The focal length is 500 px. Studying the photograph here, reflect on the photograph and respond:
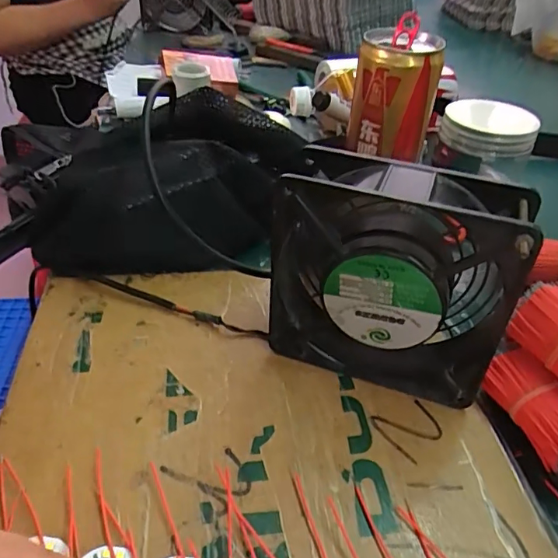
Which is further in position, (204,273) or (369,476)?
(204,273)

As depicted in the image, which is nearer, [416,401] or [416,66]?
[416,401]

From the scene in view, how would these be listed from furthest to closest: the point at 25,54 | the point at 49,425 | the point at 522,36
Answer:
the point at 25,54 → the point at 522,36 → the point at 49,425

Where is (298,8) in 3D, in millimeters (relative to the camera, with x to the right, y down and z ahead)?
(32, -453, 846)

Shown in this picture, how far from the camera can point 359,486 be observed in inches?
9.65

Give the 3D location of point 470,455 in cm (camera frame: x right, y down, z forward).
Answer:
(9.9, 9.1, 26.0)

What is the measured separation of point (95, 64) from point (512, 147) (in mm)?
992

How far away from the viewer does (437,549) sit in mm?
223

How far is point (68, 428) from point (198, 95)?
274mm

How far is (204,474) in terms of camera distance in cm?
24.6

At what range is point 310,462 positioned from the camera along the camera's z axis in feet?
0.832

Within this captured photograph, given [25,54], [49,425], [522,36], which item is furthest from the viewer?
[25,54]

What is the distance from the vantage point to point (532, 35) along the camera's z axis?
2.959ft

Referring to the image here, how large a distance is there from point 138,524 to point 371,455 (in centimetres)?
11.6

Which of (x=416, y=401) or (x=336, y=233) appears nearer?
(x=336, y=233)

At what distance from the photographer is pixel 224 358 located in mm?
308

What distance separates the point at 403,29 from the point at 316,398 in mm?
245

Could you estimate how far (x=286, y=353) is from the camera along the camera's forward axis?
30.7 cm

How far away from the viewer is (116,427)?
26.4 cm

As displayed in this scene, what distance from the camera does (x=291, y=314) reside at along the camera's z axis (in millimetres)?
293

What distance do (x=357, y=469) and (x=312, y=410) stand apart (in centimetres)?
4.1

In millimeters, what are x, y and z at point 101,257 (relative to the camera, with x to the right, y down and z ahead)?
(-131, -16, 371)

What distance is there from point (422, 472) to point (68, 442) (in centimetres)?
17.8
